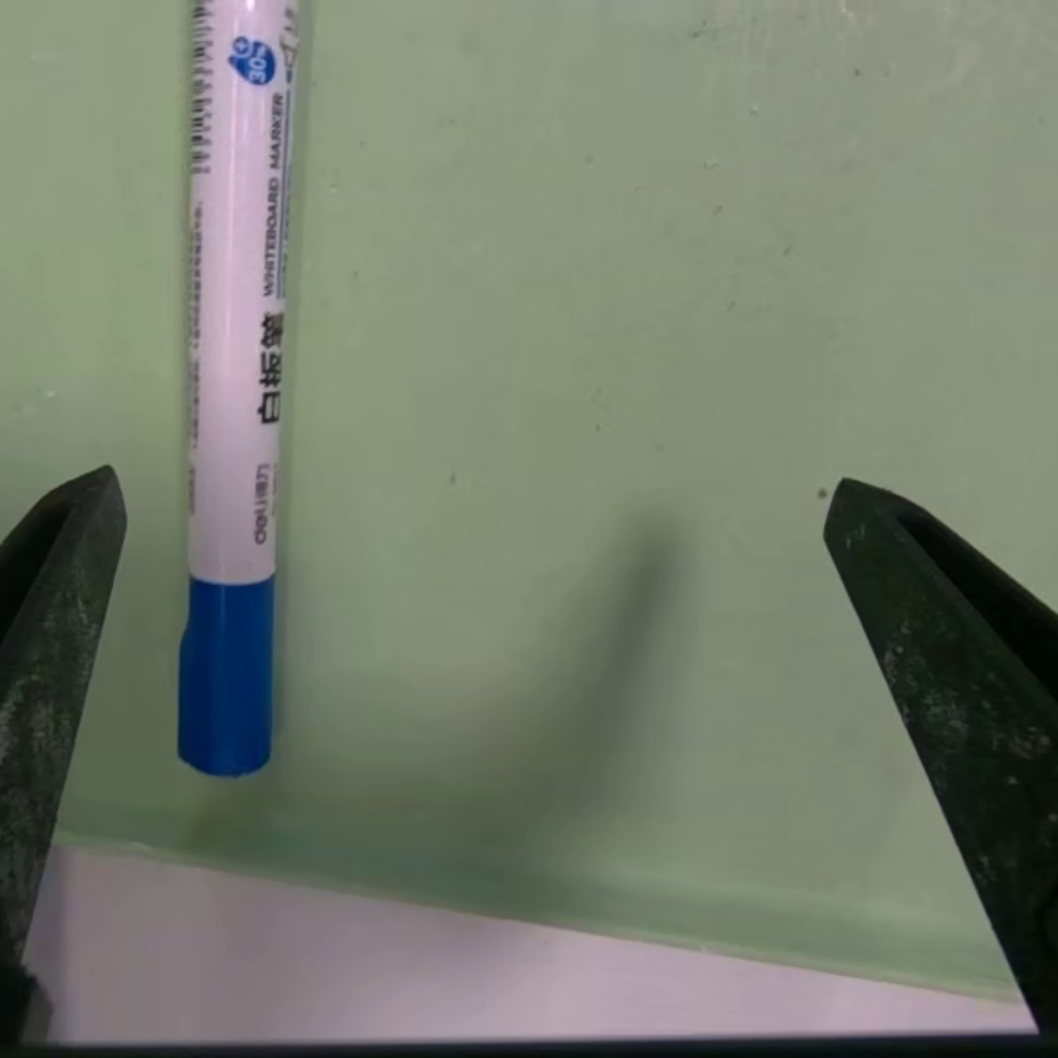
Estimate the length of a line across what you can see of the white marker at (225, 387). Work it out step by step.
True size ≈ 1.5 cm
Edges: (189, 387), (282, 389)
Apparent size = sqrt((282 - 189)^2 + (389 - 387)^2) = 93 px
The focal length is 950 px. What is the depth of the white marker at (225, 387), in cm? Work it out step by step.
Distance = focal length * true size / apparent size = 950 * 1.5 / 93 = 15.3 cm
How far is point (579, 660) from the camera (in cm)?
17.7
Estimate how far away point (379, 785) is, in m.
0.188
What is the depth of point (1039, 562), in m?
0.164
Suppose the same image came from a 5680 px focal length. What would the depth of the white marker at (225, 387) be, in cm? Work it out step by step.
Distance = focal length * true size / apparent size = 5680 * 1.5 / 93 = 91.6 cm
